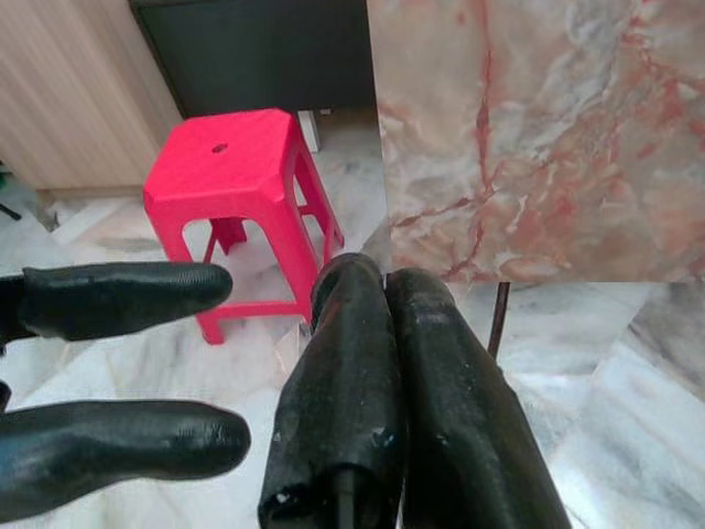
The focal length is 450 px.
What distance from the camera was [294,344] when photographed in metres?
1.04

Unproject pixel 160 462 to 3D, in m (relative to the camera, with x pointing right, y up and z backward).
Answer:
(-0.049, -0.053, -0.114)

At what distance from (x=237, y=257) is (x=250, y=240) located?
0.214ft

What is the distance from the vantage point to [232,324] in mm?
1107

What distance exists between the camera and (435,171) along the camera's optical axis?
0.64 metres

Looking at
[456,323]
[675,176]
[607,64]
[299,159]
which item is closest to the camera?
[456,323]

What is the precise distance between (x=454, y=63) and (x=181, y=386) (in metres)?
0.88

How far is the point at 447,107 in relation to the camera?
565 millimetres

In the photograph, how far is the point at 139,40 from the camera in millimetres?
1186

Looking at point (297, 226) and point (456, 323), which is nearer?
point (456, 323)

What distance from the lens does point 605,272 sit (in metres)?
0.74

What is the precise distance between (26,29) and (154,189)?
632 mm

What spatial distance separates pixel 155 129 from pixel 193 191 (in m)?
0.61

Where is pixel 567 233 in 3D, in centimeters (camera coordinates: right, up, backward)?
(34.1, 3.9, -69.2)

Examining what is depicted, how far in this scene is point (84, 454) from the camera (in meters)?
0.11

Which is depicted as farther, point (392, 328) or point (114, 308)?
point (114, 308)

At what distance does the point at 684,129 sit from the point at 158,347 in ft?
3.64

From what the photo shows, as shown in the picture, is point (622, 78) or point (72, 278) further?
point (622, 78)

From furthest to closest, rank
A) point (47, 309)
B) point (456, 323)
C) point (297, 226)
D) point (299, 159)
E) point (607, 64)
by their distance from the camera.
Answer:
1. point (299, 159)
2. point (297, 226)
3. point (607, 64)
4. point (47, 309)
5. point (456, 323)

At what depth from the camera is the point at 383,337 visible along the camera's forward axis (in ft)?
0.22

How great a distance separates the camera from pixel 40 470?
10.5 centimetres

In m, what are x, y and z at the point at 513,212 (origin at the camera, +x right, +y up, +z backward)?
(0.250, 0.070, -0.674)

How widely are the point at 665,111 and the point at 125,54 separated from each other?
3.867ft
